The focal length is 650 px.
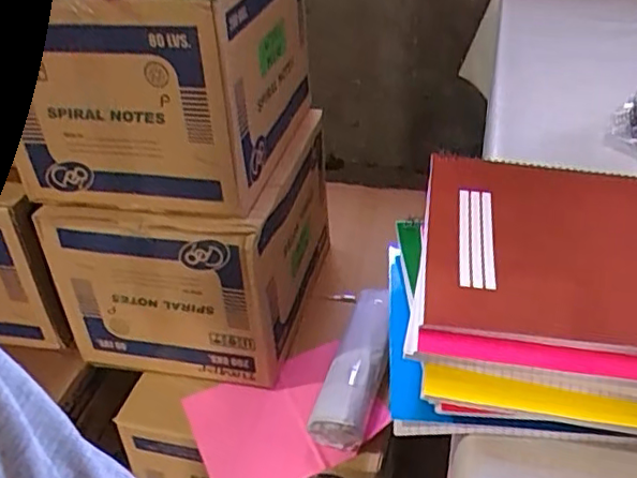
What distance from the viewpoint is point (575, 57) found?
3.214 feet

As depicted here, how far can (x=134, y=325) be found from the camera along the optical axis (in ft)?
3.204

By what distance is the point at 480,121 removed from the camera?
4.734ft

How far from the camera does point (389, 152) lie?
1.656 m

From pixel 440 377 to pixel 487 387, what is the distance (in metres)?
0.031

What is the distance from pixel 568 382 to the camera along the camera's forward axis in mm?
426

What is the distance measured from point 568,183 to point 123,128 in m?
0.537

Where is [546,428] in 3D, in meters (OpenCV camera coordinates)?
(0.149, 0.124, 0.423)

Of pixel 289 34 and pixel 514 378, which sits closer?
pixel 514 378

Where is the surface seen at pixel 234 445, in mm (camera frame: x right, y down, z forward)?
(-125, 306, 956)

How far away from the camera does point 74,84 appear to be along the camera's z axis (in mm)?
794

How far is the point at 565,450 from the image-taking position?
0.428m

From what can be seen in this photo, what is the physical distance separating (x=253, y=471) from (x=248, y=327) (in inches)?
8.21

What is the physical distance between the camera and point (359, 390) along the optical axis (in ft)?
3.011

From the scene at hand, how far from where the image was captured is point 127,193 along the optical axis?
877 millimetres

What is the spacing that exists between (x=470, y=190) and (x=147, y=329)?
23.68 inches

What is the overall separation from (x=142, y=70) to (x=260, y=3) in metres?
0.168

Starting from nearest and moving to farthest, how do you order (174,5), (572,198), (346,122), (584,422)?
1. (584,422)
2. (572,198)
3. (174,5)
4. (346,122)

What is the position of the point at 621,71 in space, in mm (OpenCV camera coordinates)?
(405, -224, 863)

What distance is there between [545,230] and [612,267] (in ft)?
0.234

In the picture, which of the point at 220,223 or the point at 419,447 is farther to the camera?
the point at 419,447

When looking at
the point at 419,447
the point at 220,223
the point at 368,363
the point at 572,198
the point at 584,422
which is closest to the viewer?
the point at 584,422

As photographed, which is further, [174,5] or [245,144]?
[245,144]
